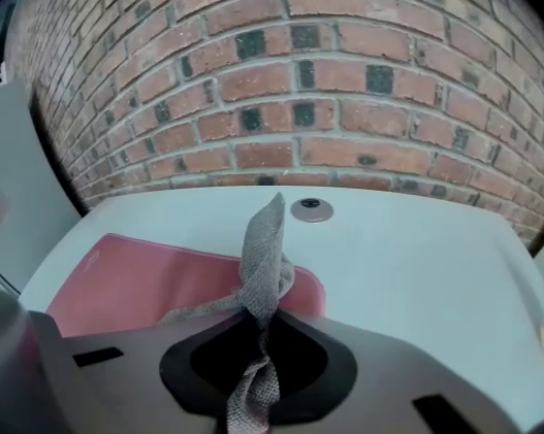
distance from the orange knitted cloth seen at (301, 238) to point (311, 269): No orange knitted cloth in this image.
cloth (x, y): (265, 261)
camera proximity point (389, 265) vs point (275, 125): Point (389, 265).
